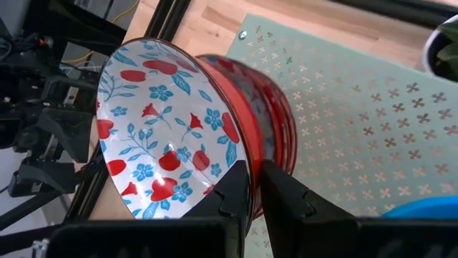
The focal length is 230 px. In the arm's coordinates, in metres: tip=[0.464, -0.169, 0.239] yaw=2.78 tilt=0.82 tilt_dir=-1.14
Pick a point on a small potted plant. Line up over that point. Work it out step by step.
Small potted plant: pixel (439, 58)
Spot straight below the gripper: (323, 171)
Offset right in the picture: about 0.089 m
Offset up in the picture: about 0.098 m
Picture right, in the arm's axes = (cos(yaw), sin(yaw)) = (cos(2.78), sin(2.78)) = (-0.935, 0.354)
Picture up, in the arm's axes = (-sin(yaw), cos(yaw)) = (-0.354, -0.935)
Move = offset right * picture right + offset up * picture up = 0.089 * (-0.935, 0.354) + 0.098 * (-0.354, -0.935) = (-0.118, -0.060) m
New position = tip + move = (0.464, -0.169) + (-0.118, -0.060) = (0.346, -0.229) m
Distance to move = sqrt((-0.118)^2 + (-0.060)^2) = 0.132 m
Lined up before moving (within 0.02 m)? 0.132 >= 0.02, so no
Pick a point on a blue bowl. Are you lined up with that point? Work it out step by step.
Blue bowl: pixel (438, 208)
Spot straight below the gripper: (323, 171)
Offset right in the picture: about 0.068 m
Offset up in the picture: about -0.018 m
Picture right, in the arm's axes = (cos(yaw), sin(yaw)) = (cos(2.78), sin(2.78)) = (-0.935, 0.354)
Picture up, in the arm's axes = (-sin(yaw), cos(yaw)) = (-0.354, -0.935)
Move = offset right * picture right + offset up * picture up = 0.068 * (-0.935, 0.354) + (-0.018) * (-0.354, -0.935) = (-0.057, 0.041) m
New position = tip + move = (0.464, -0.169) + (-0.057, 0.041) = (0.407, -0.128) m
Distance to move = sqrt((-0.057)^2 + 0.041^2) = 0.070 m
Lined up (within 0.02 m)? 0.070 >= 0.02, so no
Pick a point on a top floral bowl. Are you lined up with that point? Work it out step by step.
Top floral bowl: pixel (167, 125)
Spot straight below the gripper: (323, 171)
Offset right in the picture: about -0.074 m
Offset up in the picture: about 0.031 m
Picture right, in the arm's axes = (cos(yaw), sin(yaw)) = (cos(2.78), sin(2.78)) = (-0.935, 0.354)
Picture up, in the arm's axes = (-sin(yaw), cos(yaw)) = (-0.354, -0.935)
Move = offset right * picture right + offset up * picture up = -0.074 * (-0.935, 0.354) + 0.031 * (-0.354, -0.935) = (0.058, -0.055) m
New position = tip + move = (0.464, -0.169) + (0.058, -0.055) = (0.522, -0.224) m
Distance to move = sqrt(0.058^2 + (-0.055)^2) = 0.080 m
Lined up (within 0.02 m)? 0.080 >= 0.02, so no
